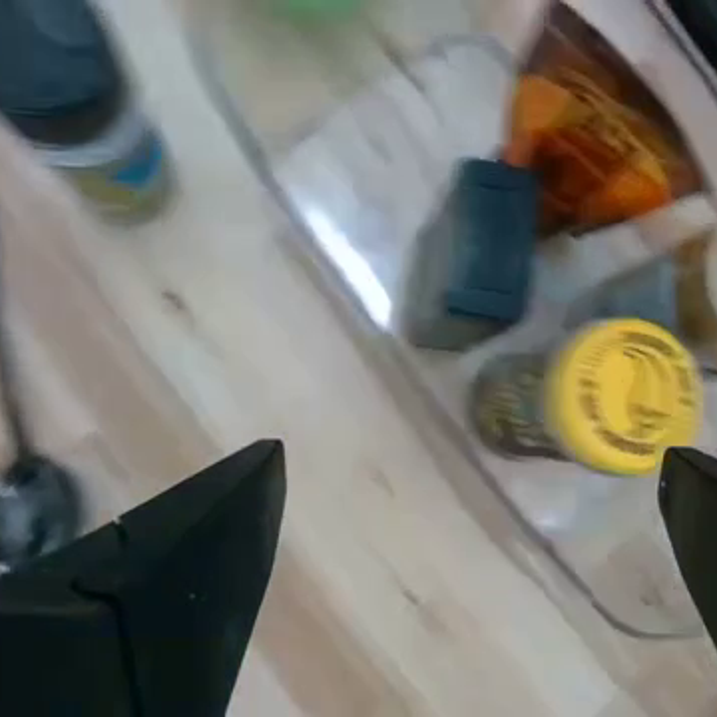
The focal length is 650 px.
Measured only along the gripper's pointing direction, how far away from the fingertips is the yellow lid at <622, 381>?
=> 8.6 centimeters
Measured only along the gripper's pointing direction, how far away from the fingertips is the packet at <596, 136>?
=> 16.2 centimeters
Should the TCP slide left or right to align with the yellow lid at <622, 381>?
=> right
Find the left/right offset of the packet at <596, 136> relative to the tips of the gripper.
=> 5.7 centimeters right
